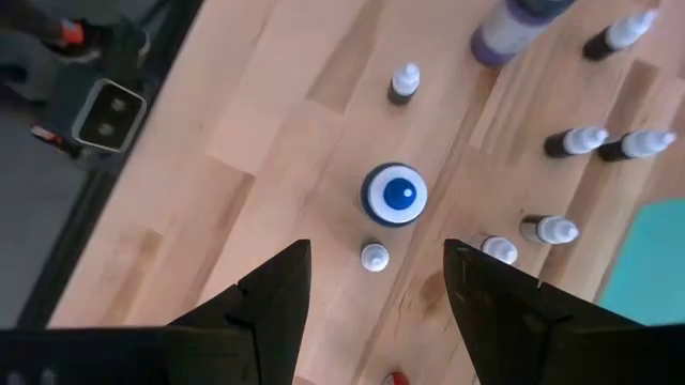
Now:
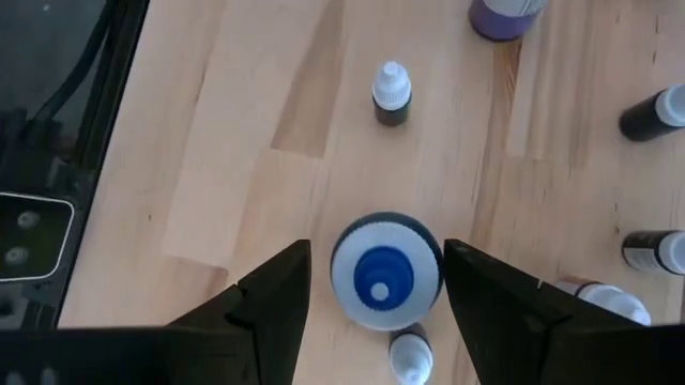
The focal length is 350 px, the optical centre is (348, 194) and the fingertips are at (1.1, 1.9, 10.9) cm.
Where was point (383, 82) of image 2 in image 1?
[403, 75]
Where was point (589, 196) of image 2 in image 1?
[511, 185]
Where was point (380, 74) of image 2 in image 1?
[402, 69]
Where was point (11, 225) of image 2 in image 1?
[106, 106]
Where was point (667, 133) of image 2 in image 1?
[568, 156]
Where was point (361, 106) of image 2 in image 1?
[377, 83]
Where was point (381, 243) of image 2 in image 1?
[401, 176]
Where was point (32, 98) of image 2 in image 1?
[130, 10]
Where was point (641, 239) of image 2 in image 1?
[532, 218]
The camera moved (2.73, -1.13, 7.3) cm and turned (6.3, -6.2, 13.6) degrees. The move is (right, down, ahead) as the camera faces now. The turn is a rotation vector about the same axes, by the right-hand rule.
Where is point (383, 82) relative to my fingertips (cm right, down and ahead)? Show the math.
Match in image 1: (403, 75)
Lens distortion: small
Corrected for the turn = (403, 75) rotated by (-6.3, 6.2, -13.6) degrees = (415, 101)
Parallax in x = 415 − 383 = 32 px
Pixels from centre = 415 − 348 = 67 px
Depth = (focal length × move right − pixels from centre × move ahead) ÷ parallax = (350 × 2.73 − 67 × 7.3) ÷ 32 = (955.5 − 489.1) ÷ 32 = 466.4 ÷ 32 = 14.6 cm
Right of the camera = (x − centre x) × depth ÷ focal length = (383 − 348) × 14.6 ÷ 350 = 1.5 cm
Down from the camera = (y − centre y) × depth ÷ focal length = (82 − 194) × 14.6 ÷ 350 = -4.7 cm
Offset = (right, down, depth) − fingertips = (1.5, -4.7, 14.6) − (1.1, 1.9, 10.9) = (0.4, -6.6, 3.7) cm
Between the fingers? no
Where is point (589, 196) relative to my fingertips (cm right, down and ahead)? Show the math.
Match in image 1: (511, 185)
Lens distortion: small
Corrected for the turn = (511, 185) rotated by (-6.3, 6.2, -13.6) degrees = (556, 179)
Parallax in x = 556 − 589 = -33 px
Pixels from centre = 556 − 348 = 208 px
Depth = (focal length × move right − pixels from centre × move ahead) ÷ parallax = (350 × 2.73 − 208 × 7.3) ÷ (-33) = (955.5 − 1518.4) ÷ (-33) = -562.9 ÷ (-33) = 17.1 cm
Right of the camera = (x − centre x) × depth ÷ focal length = (589 − 348) × 17.1 ÷ 350 = 11.8 cm
Down from the camera = (y − centre y) × depth ÷ focal length = (196 − 194) × 17.1 ÷ 350 = 0.1 cm
Offset = (right, down, depth) − fingertips = (11.8, 0.1, 17.1) − (1.1, 1.9, 10.9) = (10.7, -1.8, 6.2) cm
Between the fingers? no
